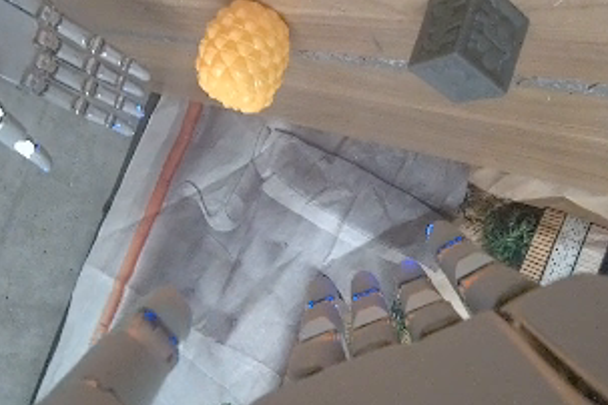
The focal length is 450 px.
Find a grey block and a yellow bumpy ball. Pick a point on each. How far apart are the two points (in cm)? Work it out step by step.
Grey block: pixel (474, 31), depth ~ 29.4 cm
Yellow bumpy ball: pixel (241, 63), depth ~ 41.6 cm
Gap in the image plane ~ 18.6 cm
Depth gap = 41.6 - 29.4 = 12.2 cm
Distance = sqrt(gap in the image plane**2 + depth gap**2) = sqrt(18.6**2 + 12.2**2) = 22.2 cm
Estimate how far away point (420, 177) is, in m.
0.704
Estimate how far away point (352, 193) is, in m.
0.749
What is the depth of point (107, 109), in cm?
48.3
